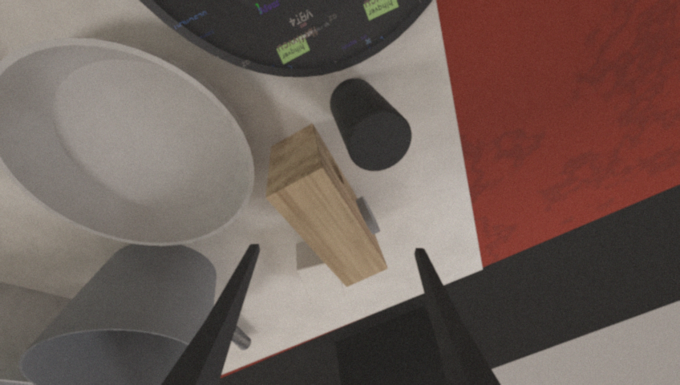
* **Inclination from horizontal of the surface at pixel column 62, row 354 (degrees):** 84
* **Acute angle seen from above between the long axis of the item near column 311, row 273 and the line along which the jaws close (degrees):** 79
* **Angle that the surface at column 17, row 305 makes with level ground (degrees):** 90
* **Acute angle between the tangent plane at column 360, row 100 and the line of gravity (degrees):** 0
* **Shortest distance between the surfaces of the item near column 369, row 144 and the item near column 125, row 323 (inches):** 6.8
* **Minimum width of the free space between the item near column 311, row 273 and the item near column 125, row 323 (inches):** 3.2
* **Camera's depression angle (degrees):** 53
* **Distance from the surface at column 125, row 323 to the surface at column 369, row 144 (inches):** 7.6
